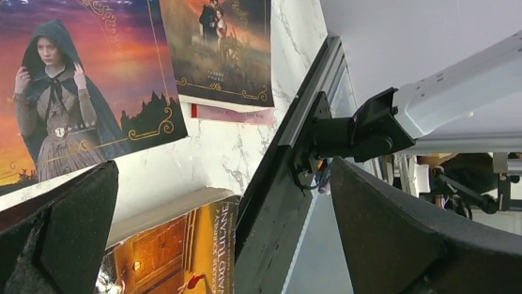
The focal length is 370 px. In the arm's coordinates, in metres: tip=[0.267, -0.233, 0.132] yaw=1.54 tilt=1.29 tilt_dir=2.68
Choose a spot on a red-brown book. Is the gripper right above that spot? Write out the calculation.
Red-brown book: at (175, 280)
Spot straight below the gripper: (78, 174)
Gap right in the picture ≈ 0.093 m
Gap up in the picture ≈ -0.074 m
Picture right, in the arm's axes = (cos(yaw), sin(yaw)) = (cos(1.54), sin(1.54)) = (0.031, 1.000)
Picture up, in the arm's axes = (-sin(yaw), cos(yaw)) = (-1.000, 0.031)
Move = gap right · picture right + gap up · picture up = 0.093 · (0.031, 1.000) + (-0.074) · (-1.000, 0.031) = (0.077, 0.091) m
Goal = tip + move = (0.267, -0.233) + (0.077, 0.091) = (0.344, -0.142) m
Length of the move = √(0.077² + 0.091²) = 0.119 m
Lined up (within 0.02 m)? 0.119 ≥ 0.02, so no
